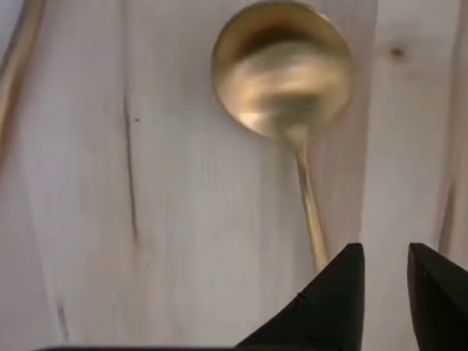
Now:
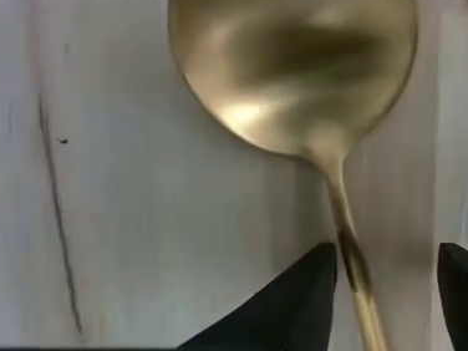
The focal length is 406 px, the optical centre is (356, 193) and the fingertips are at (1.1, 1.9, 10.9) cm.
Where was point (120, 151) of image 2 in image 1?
[170, 129]
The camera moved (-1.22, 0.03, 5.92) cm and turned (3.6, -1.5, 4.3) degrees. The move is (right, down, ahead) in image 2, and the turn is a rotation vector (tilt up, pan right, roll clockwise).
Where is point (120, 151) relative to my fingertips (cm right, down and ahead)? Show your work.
Match in image 1: (170, 129)
Lens distortion: small
Corrected for the turn = (170, 129) rotated by (-3.6, 1.5, -4.3) degrees = (181, 169)
Disparity in x = 181 - 120 = 61 px
Pixels from centre = 181 - 356 = -175 px
Depth = (focal length * move right - pixels from centre * move ahead) / disparity = (406 * (-1.22) - (-175) * 5.92) / 61 = (-495.32 - (-1036)) / 61 = 540.68 / 61 = 8.9 cm
Right of the camera = (x - centre x) * depth / focal length = (120 - 356) * 8.9 / 406 = -5.2 cm
Down from the camera = (y - centre y) * depth / focal length = (151 - 193) * 8.9 / 406 = -0.9 cm
From the fingertips = (right, down, depth) - fingertips = (-5.2, -0.9, 8.9) - (1.1, 1.9, 10.9) = (-6.3, -2.8, -2.0) cm
Between the fingers? no
